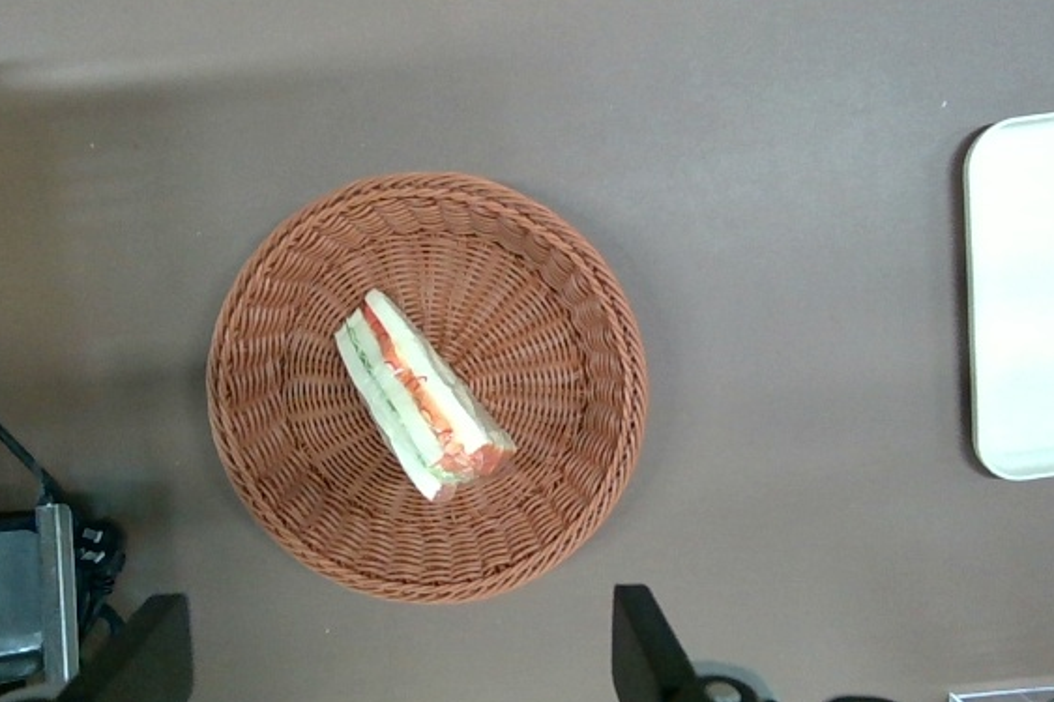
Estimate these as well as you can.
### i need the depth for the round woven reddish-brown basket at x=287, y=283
49.3 cm

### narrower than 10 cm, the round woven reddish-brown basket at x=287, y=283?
nope

